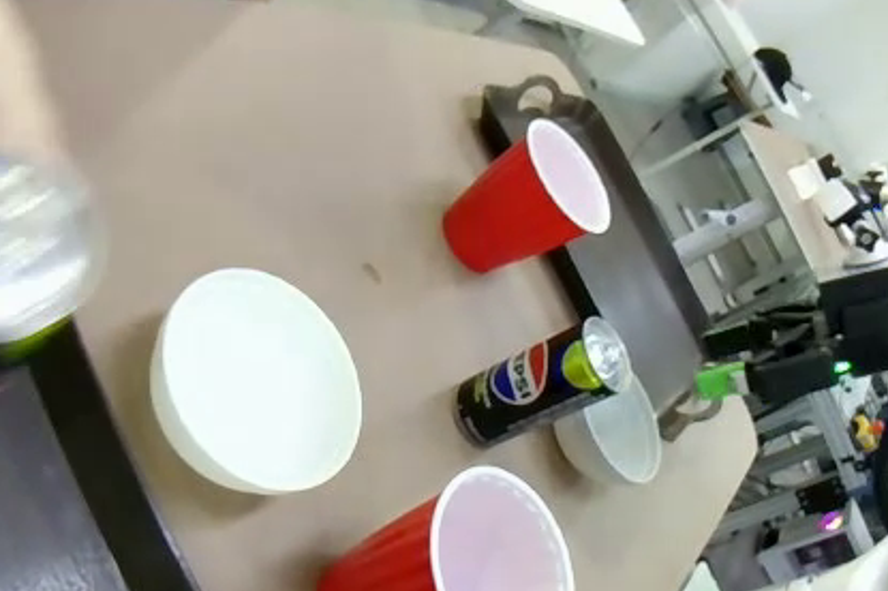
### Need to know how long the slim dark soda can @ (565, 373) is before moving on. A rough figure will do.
Physically, the slim dark soda can @ (565, 373) is about 120 mm in length.

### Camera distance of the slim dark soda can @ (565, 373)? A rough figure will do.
The slim dark soda can @ (565, 373) appears at a camera distance of 471 mm.

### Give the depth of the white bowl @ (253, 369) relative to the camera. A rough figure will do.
The white bowl @ (253, 369) lies at roughly 352 mm from the camera.

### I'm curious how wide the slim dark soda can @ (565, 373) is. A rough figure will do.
Edge to edge, the slim dark soda can @ (565, 373) spans 48 mm.

